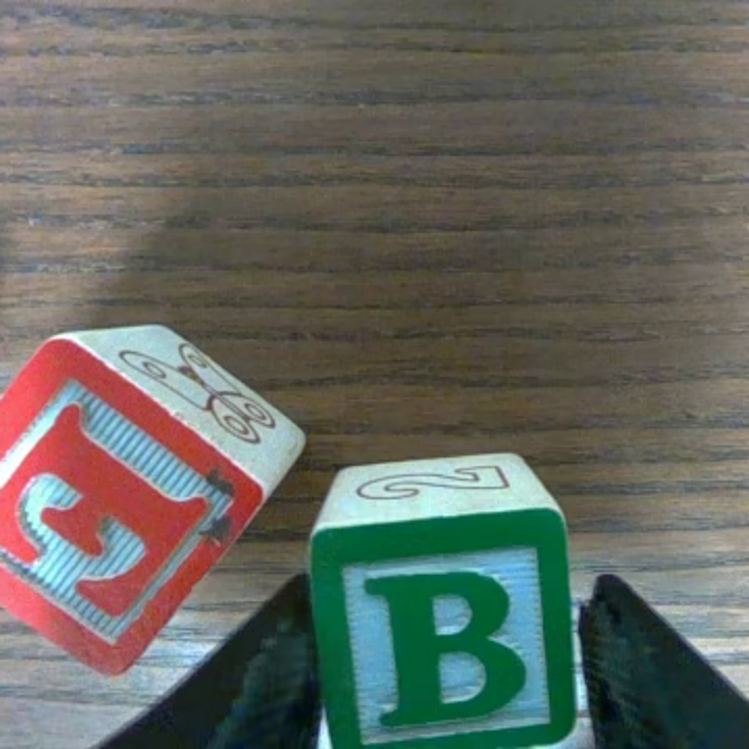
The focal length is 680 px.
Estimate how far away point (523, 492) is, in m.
0.084
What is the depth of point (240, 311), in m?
0.102
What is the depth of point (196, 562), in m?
0.076
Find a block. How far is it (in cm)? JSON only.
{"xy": [117, 469], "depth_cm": 7.4}
